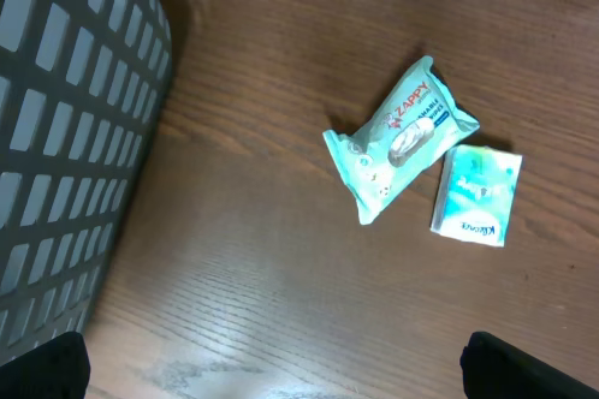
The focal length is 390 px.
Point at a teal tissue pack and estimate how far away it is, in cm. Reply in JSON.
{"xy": [480, 172], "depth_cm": 30.3}
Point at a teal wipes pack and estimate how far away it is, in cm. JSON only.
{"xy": [416, 126], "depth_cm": 29.6}
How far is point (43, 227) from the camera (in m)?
0.208
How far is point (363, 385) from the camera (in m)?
0.345
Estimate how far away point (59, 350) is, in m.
0.087
